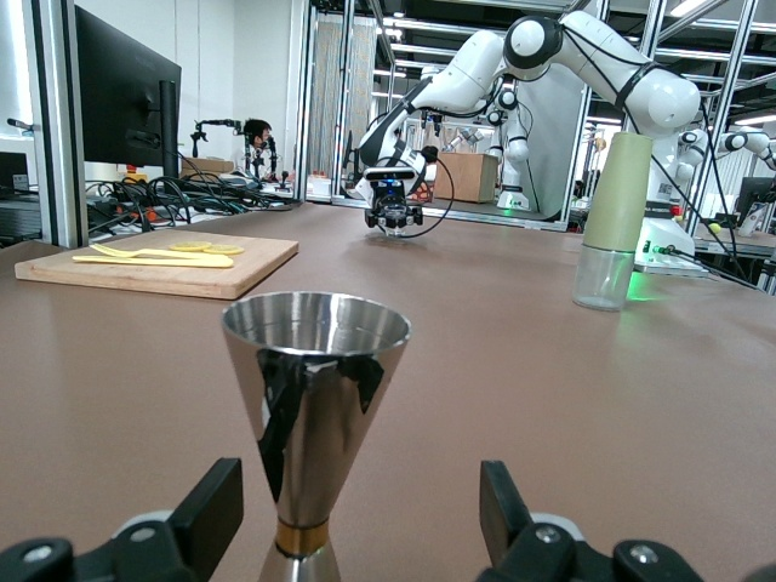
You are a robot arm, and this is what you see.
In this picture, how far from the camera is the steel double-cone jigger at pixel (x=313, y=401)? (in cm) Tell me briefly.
Around 10.0cm.
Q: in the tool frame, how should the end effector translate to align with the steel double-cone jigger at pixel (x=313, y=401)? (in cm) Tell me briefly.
About 0.6cm to the left and 4.5cm up.
